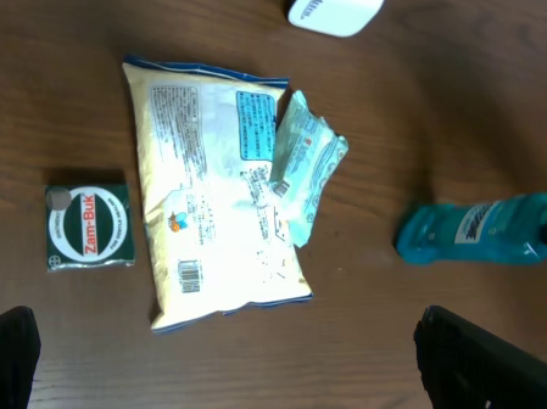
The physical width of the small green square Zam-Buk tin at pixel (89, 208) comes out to 0.059 meters.
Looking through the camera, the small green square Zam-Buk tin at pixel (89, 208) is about 0.294 meters away.
